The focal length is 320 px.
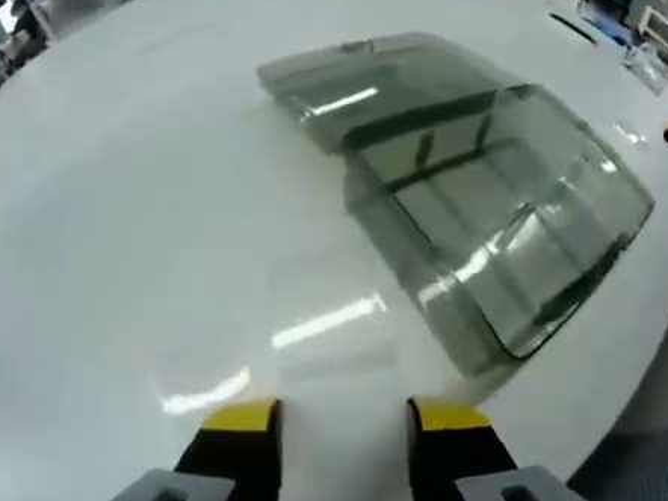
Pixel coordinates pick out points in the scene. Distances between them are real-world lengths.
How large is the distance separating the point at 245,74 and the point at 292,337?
0.23m

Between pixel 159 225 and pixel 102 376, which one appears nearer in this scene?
pixel 102 376

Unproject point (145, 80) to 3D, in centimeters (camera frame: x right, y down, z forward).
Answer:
(-20.3, -18.5, 26.8)

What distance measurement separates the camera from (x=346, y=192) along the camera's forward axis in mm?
170

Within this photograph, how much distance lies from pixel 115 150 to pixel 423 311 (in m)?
0.26

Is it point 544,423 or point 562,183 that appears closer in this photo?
point 544,423

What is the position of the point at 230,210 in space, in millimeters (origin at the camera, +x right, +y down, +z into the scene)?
(-59, -23, 176)

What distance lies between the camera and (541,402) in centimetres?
11.9

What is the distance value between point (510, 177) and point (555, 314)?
9.5 cm

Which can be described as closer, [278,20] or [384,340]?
[384,340]

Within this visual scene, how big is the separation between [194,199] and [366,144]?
0.11m

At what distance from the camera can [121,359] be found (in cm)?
13.3

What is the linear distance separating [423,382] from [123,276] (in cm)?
16.9

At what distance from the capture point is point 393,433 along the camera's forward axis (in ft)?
0.39

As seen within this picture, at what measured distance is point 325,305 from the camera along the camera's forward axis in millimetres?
148

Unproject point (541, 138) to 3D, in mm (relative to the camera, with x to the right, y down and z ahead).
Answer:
(152, -84, 190)

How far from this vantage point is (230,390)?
0.422 feet

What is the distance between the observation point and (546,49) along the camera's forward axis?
31.8 centimetres

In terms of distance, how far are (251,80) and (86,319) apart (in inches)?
8.83

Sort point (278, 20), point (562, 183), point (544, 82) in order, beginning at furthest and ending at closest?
point (278, 20) → point (544, 82) → point (562, 183)

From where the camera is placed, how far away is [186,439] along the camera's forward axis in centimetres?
11.6

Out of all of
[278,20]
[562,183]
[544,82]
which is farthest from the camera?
[278,20]

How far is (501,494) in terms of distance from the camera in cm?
4.4
